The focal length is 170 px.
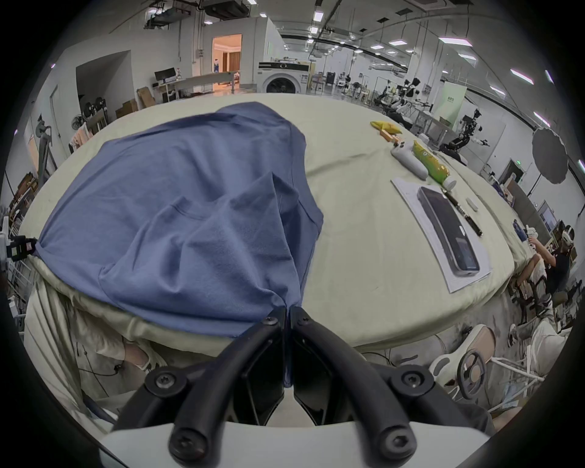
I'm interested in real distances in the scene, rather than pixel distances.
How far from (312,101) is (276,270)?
84.6cm

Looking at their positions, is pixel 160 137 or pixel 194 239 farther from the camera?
pixel 160 137

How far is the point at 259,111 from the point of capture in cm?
37.5

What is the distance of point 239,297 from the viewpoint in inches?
6.48

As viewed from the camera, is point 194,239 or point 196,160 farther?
point 196,160

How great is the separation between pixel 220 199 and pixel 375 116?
0.923 metres

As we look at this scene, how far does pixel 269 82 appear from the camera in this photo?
1507mm

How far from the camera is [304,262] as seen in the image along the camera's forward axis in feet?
0.523

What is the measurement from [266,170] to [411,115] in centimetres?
579.9

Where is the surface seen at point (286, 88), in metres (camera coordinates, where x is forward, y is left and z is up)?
(1.624, 0.072, 1.775)

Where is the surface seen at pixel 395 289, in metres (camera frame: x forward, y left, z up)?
(0.150, -0.104, -0.056)

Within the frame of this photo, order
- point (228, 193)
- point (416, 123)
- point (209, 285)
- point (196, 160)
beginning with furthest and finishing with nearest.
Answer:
point (416, 123) → point (196, 160) → point (228, 193) → point (209, 285)

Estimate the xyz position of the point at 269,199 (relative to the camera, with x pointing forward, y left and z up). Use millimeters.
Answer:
(180, 24, 37)

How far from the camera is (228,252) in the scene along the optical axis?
181 millimetres

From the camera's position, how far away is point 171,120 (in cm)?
41.2

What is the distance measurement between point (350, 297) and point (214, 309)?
135mm

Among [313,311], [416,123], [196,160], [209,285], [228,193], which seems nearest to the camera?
[313,311]

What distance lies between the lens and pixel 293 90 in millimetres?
1634

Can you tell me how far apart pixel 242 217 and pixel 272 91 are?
2243 mm

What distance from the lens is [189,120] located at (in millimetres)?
339

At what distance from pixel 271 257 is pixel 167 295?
0.127 metres

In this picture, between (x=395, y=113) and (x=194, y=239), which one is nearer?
(x=194, y=239)

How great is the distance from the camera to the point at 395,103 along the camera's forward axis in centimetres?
351.3
